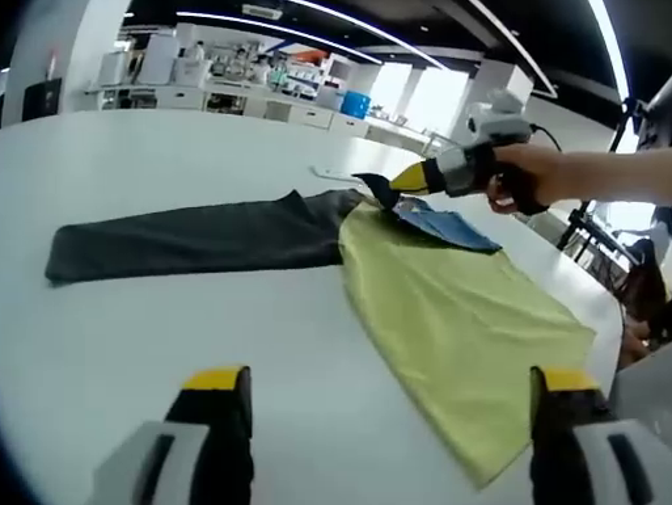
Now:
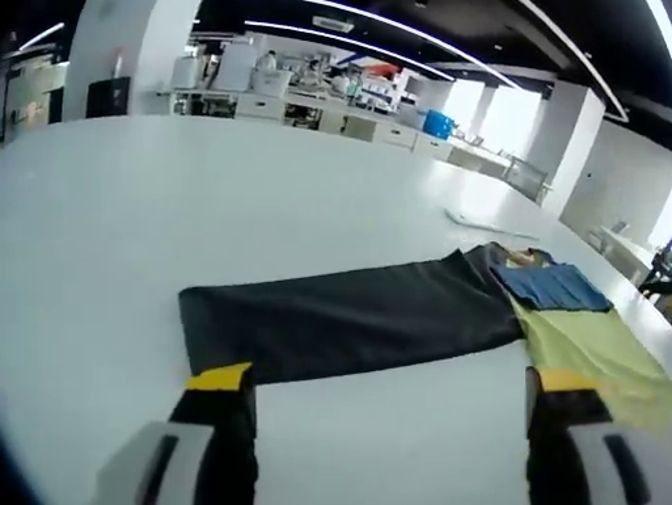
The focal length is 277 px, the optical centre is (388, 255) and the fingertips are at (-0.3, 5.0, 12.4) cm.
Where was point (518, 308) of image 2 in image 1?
[344, 237]
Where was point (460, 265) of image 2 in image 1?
[294, 204]
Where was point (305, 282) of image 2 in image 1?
[146, 217]
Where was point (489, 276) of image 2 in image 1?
[327, 213]
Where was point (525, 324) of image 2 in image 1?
[344, 249]
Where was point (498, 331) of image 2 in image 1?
[304, 252]
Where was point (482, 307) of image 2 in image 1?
[298, 234]
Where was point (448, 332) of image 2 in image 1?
[242, 250]
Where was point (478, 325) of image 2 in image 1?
[282, 246]
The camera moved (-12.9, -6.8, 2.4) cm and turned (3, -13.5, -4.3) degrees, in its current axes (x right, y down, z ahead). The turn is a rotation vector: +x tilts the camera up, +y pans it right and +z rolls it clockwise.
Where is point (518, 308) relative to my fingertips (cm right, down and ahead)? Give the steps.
Same point in image 1: (344, 237)
Lens distortion: too large to triangulate
Estimated depth: about 30.0 cm
Right of the camera: about 15.4 cm
Down from the camera: about 6.4 cm
From the fingertips = (right, down, depth) - fingertips = (15.4, 6.4, 30.0) - (-0.3, 5.0, 12.4) = (15.7, 1.4, 17.6) cm
Would the fingertips close on that exact spot? no
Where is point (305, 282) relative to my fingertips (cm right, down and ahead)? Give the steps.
Same point in image 1: (146, 217)
Lens distortion: too large to triangulate
Estimated depth: about 23.7 cm
Right of the camera: about -7.4 cm
Down from the camera: about 2.4 cm
From the fingertips = (right, down, depth) - fingertips = (-7.4, 2.4, 23.7) - (-0.3, 5.0, 12.4) = (-7.1, -2.6, 11.3) cm
Would the fingertips close on that exact spot? no
